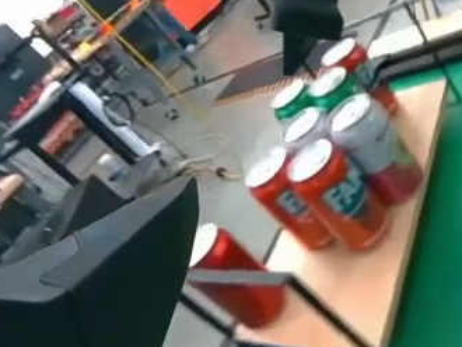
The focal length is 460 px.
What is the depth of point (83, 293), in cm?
6.0
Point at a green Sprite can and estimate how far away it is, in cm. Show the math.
Location: (291, 100)
Opposite edges: (273, 111), (307, 89)
Apparent size = √((307 - 273)² + (111 - 89)²) = 40 px
Real size ≈ 5.5 cm
Distance = focal length · real size / apparent size = 460 · 5.5 / 40 = 63.2 cm
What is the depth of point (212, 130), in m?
3.53
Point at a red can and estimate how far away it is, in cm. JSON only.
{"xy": [266, 182], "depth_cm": 48.9}
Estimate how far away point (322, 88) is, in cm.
56.8
